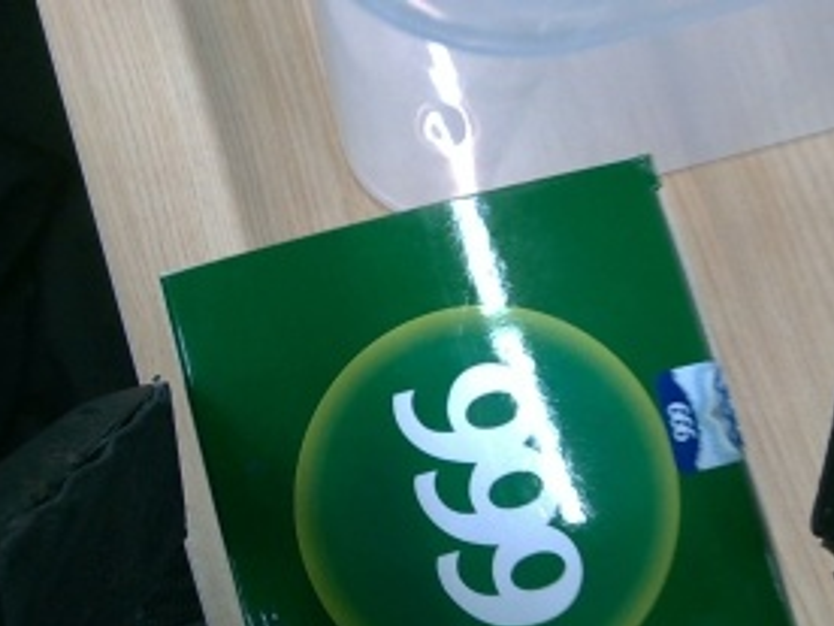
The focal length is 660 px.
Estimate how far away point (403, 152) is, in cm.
18.1
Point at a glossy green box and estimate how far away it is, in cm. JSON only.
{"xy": [494, 521], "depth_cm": 9.3}
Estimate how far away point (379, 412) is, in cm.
9.4
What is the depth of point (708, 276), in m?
0.183
